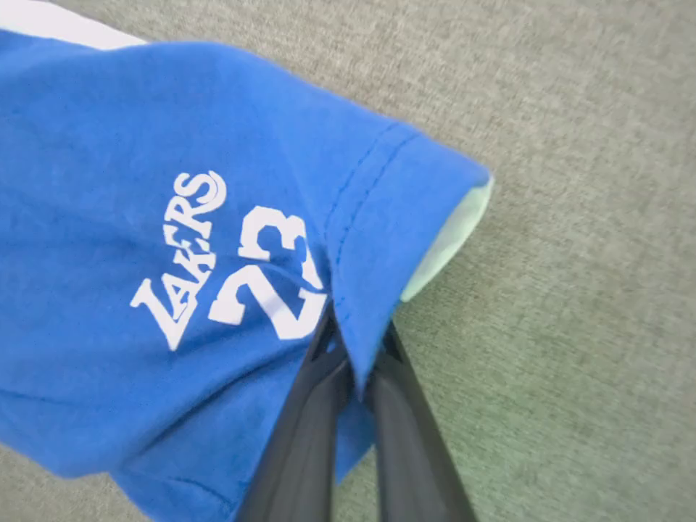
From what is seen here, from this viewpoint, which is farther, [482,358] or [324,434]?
[482,358]

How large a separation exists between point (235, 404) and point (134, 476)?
44 mm

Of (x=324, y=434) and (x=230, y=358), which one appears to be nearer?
(x=324, y=434)

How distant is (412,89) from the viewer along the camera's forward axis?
0.110 m

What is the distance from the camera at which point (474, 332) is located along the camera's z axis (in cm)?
10.7

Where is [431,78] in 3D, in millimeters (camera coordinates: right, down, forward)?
(26, -57, 110)

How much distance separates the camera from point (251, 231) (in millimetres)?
108

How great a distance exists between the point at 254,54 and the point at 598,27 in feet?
0.360

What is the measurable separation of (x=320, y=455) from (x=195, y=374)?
0.063 meters

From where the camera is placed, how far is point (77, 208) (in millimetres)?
113

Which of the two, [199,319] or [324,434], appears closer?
[324,434]

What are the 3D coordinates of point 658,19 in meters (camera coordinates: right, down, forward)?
(0.100, -0.078, 0.107)

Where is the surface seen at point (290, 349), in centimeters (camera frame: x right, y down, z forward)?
(-1.7, 2.6, 10.4)

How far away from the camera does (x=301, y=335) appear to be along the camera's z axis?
0.103 meters

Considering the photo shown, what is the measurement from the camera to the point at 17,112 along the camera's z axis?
116 millimetres

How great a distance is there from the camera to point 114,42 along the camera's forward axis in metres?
0.118

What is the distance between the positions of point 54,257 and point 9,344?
0.102 ft

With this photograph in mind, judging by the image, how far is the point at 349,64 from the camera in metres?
0.112

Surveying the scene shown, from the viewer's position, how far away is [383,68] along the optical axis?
0.111 m

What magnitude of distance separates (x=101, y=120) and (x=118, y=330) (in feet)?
0.217

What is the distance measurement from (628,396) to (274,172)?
0.407 ft
